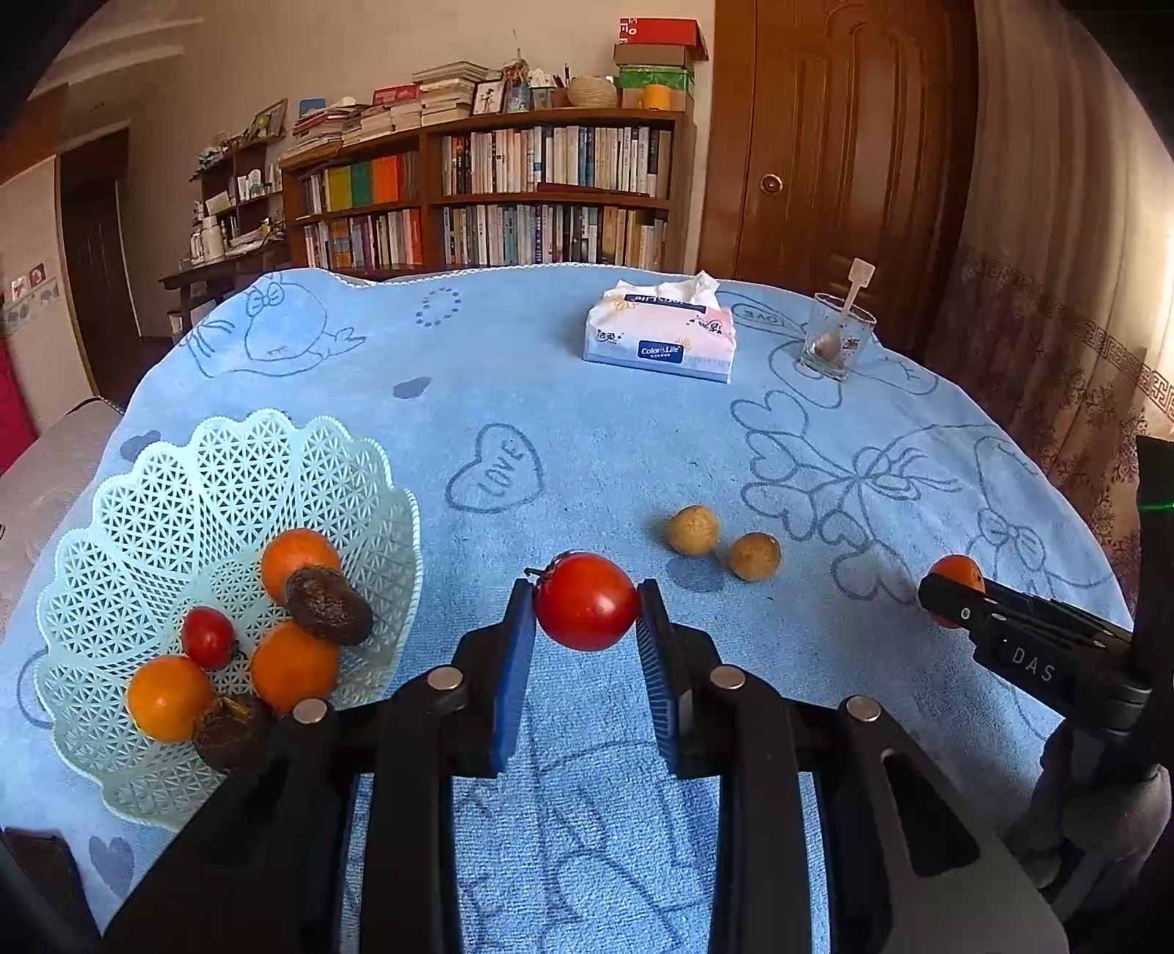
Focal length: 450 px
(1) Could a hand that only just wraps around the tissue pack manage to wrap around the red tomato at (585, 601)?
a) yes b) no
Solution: a)
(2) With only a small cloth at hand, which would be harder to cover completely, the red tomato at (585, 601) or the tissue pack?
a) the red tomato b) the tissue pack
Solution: b)
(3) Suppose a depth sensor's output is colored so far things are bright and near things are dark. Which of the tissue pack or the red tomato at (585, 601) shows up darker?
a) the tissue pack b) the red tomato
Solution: b)
